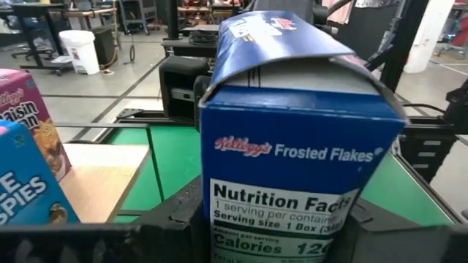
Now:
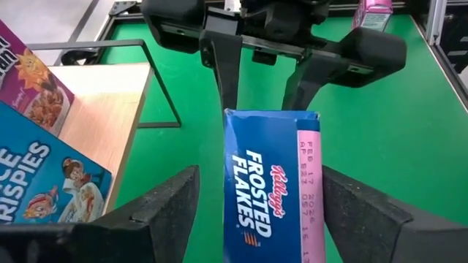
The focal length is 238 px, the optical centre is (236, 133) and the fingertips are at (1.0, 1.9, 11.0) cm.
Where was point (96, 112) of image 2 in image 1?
[89, 181]
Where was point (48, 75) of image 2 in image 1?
[57, 143]
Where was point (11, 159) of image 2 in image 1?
[11, 185]
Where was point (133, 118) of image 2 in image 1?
[124, 188]
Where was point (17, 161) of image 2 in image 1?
[15, 188]
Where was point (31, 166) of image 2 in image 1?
[24, 198]
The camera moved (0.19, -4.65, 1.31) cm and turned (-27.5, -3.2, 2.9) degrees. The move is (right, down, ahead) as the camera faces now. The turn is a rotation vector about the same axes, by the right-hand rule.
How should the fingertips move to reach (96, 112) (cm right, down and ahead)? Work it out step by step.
Match in image 1: (89, 181)
Lens distortion: small
Corrected for the turn = (89, 181) rotated by (27.5, 3.2, -2.9) degrees = (105, 72)
Shift in y = 72 - 112 = -40 px
Pixels from centre = 72 - 133 = -61 px
Depth = (focal length * move down - pixels from centre * move ahead) / shift = (238 * (-4.65) - (-61) * 1.31) / (-40) = (-1106.7 - (-79.91)) / (-40) = -1026.79 / (-40) = 25.7 cm
Right of the camera ~ -15.3 cm
Down from the camera ~ -2.4 cm
Offset = (right, down, depth) - fingertips = (-15.3, -2.4, 25.7) - (1.0, 1.9, 11.0) = (-16.3, -4.3, 14.7) cm
Is that point where the fingertips would close? no
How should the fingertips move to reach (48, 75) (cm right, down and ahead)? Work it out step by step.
Match in image 1: (57, 143)
Lens distortion: small
Corrected for the turn = (57, 143) rotated by (27.5, 3.2, -2.9) degrees = (60, 34)
Shift in y = 34 - 75 = -41 px
Pixels from centre = 34 - 133 = -99 px
Depth = (focal length * move down - pixels from centre * move ahead) / shift = (238 * (-4.65) - (-99) * 1.31) / (-41) = (-1106.7 - (-129.69)) / (-41) = -977.01 / (-41) = 23.8 cm
Right of the camera ~ -19.0 cm
Down from the camera ~ -5.9 cm
Offset = (right, down, depth) - fingertips = (-19.0, -5.9, 23.8) - (1.0, 1.9, 11.0) = (-20.0, -7.8, 12.8) cm
Is that point where the fingertips would close? no
